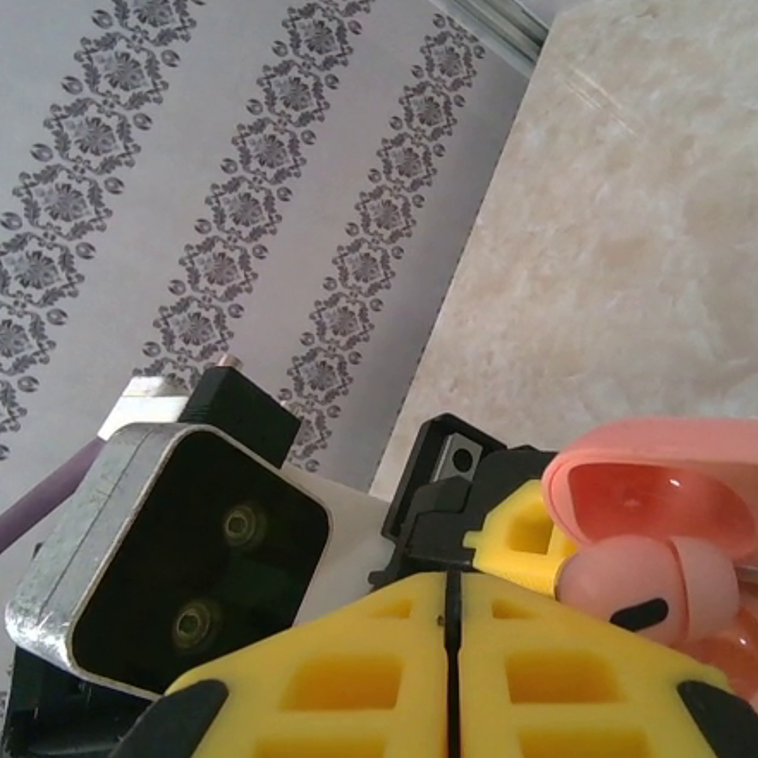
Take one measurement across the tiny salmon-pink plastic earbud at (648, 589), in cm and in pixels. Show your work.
Physical span ≈ 2.6 cm
Edges: (558, 584), (738, 594)
Span in pixels = √((738 − 558)² + (594 − 584)²) = 180 px
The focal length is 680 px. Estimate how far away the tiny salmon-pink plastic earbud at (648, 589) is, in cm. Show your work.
Distance = focal length × physical span ÷ span in pixels = 680 × 2.6 ÷ 180 = 9.8 cm
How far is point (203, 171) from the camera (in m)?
0.60
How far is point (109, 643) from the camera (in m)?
0.10
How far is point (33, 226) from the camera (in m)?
0.54
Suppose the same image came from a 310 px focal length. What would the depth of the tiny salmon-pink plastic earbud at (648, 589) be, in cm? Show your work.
Distance = focal length × physical span ÷ span in pixels = 310 × 2.6 ÷ 180 = 4.5 cm
